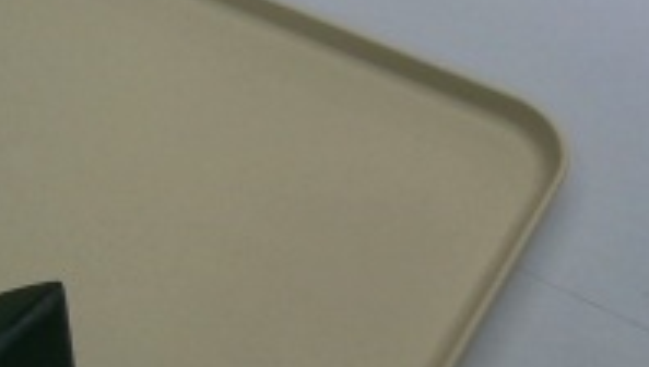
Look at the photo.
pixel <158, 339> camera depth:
9.6 inches
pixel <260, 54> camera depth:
13.4 inches
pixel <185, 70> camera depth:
13.1 inches
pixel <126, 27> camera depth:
13.8 inches
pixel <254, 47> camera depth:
13.5 inches
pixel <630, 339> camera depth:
9.6 inches
